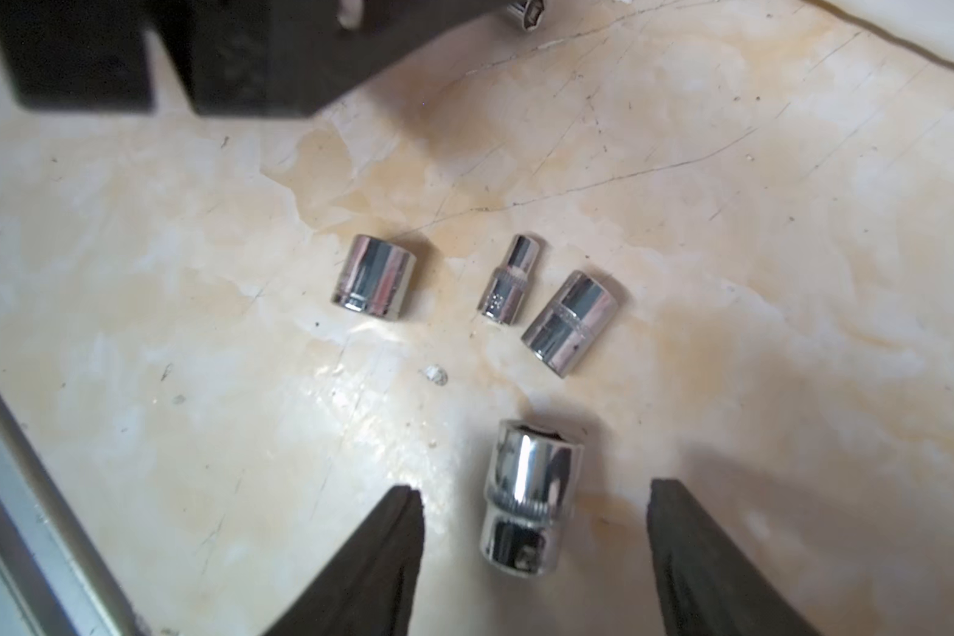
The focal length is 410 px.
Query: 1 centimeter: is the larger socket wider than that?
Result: Yes.
